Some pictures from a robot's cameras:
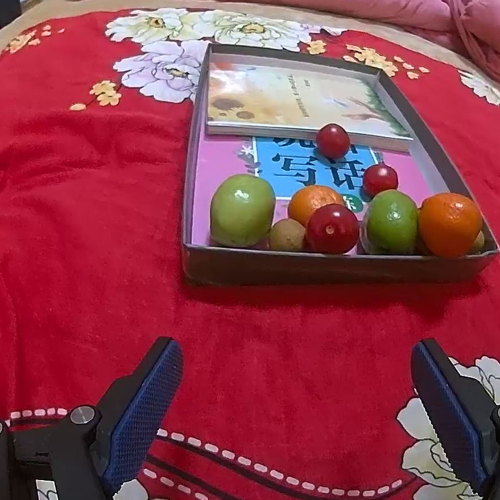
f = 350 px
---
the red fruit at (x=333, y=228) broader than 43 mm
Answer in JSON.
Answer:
{"value": false}
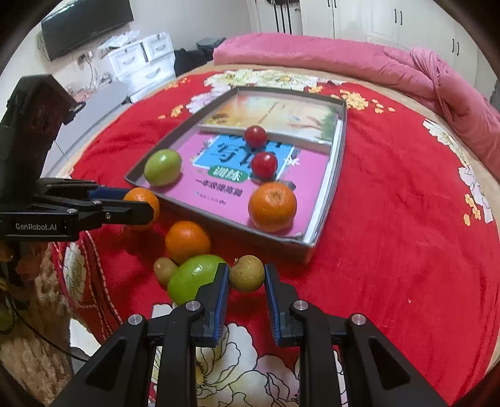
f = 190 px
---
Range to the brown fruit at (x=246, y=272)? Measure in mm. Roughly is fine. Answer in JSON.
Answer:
{"value_mm": 106}
